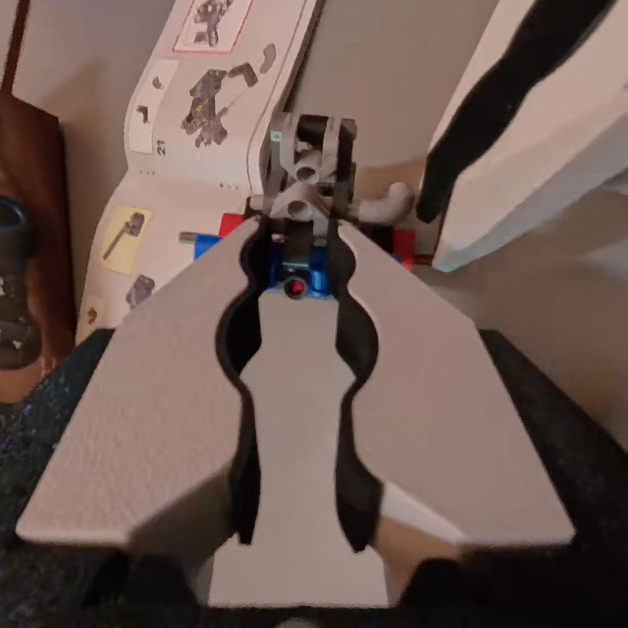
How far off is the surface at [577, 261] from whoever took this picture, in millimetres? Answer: around 181 millimetres
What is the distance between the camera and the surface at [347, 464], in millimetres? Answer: around 77 millimetres
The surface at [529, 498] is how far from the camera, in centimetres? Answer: around 7.1 centimetres
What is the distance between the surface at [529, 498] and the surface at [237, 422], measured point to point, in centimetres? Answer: around 4.0 centimetres
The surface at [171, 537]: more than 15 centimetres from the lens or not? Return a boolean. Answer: false
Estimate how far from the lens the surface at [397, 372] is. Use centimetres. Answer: around 8.9 centimetres
